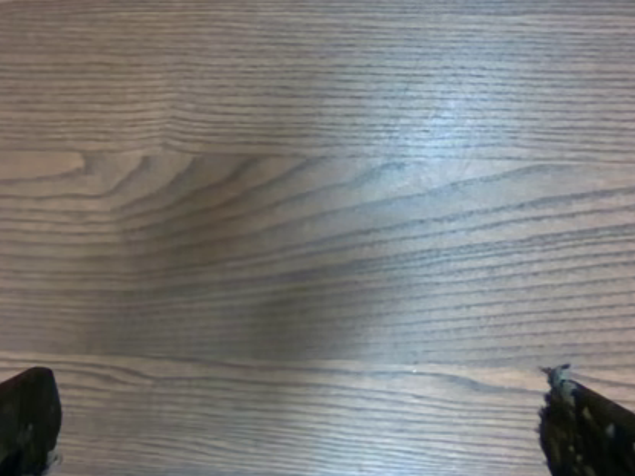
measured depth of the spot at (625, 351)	29.3 cm.
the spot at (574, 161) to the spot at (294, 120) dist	16.0 cm.
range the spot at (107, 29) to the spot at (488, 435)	32.8 cm.
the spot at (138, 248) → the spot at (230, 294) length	6.1 cm.
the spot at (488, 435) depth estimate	30.2 cm.
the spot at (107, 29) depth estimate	28.1 cm.
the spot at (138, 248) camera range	29.5 cm.
